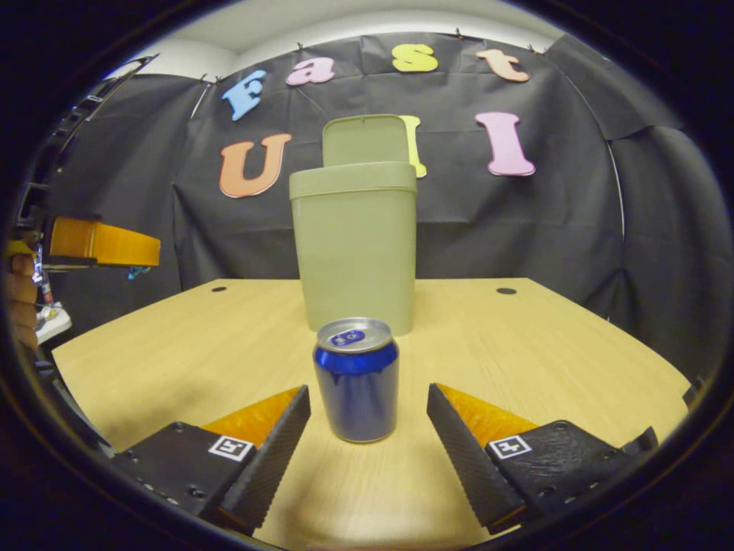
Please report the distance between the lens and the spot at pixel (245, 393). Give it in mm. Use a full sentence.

The z-distance from the camera to the spot at pixel (245, 393) is 233 mm.

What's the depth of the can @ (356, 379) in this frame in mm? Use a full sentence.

The z-distance from the camera to the can @ (356, 379) is 145 mm.

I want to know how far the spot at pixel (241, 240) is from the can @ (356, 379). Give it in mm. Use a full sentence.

The estimated distance from the can @ (356, 379) to the spot at pixel (241, 240) is 873 mm.

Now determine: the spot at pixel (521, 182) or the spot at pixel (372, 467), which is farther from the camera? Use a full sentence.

Of the spot at pixel (521, 182) and the spot at pixel (372, 467), the one with the larger depth is the spot at pixel (521, 182).

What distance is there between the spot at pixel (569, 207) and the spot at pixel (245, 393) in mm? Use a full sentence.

The segment joining the spot at pixel (569, 207) and the spot at pixel (245, 393) has a length of 998 mm.

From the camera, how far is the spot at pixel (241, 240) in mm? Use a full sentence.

The depth of the spot at pixel (241, 240) is 842 mm.

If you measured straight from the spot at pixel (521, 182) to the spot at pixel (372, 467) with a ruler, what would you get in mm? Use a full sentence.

Going straight from the spot at pixel (521, 182) to the spot at pixel (372, 467) covers 868 mm.

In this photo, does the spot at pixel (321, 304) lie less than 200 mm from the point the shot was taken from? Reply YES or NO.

NO

